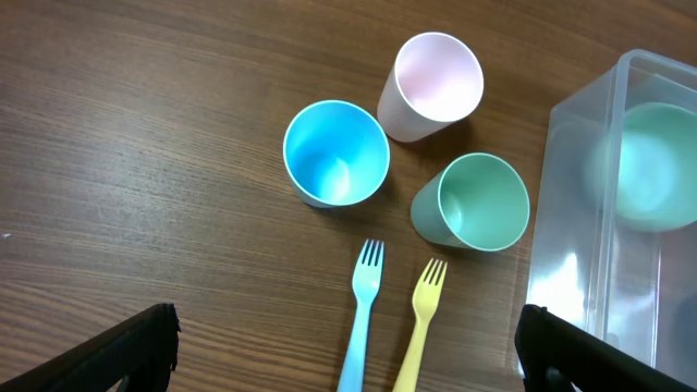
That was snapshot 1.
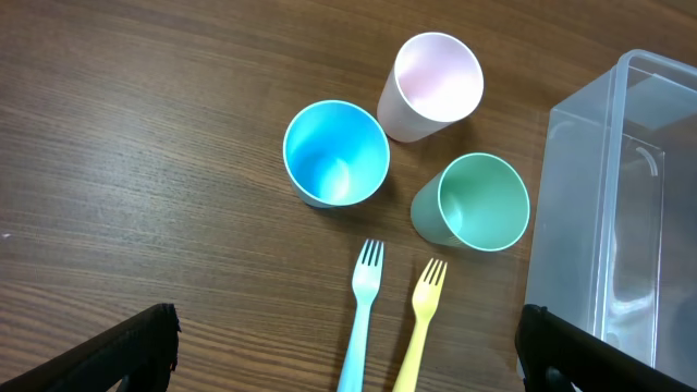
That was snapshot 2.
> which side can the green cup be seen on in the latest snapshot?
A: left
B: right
B
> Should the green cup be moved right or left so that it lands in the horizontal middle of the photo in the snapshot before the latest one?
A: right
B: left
B
